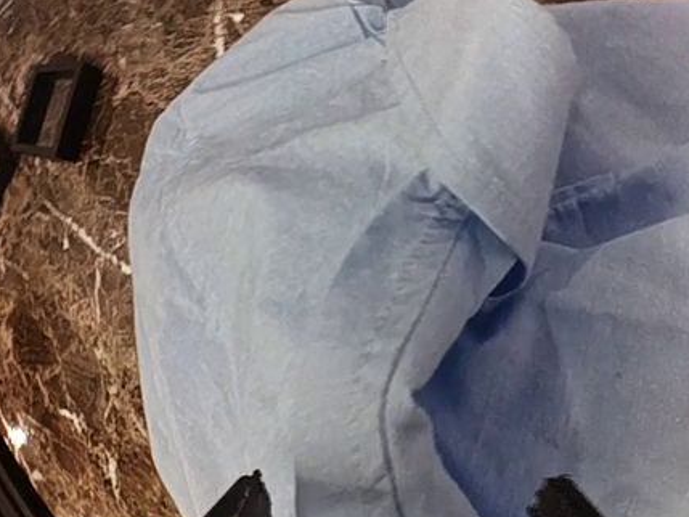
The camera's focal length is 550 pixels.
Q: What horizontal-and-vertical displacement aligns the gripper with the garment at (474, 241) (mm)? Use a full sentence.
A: Lining the jaws up with the garment requires a translation of 14 mm right and 35 mm up.
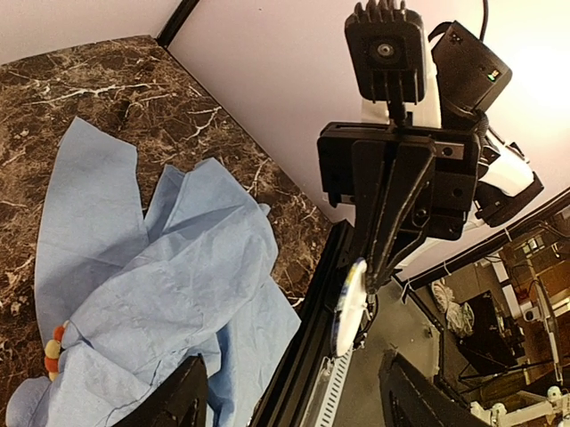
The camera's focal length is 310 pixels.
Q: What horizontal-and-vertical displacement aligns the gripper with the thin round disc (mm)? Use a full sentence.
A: Lining the jaws up with the thin round disc requires a translation of 25 mm right and 6 mm up.
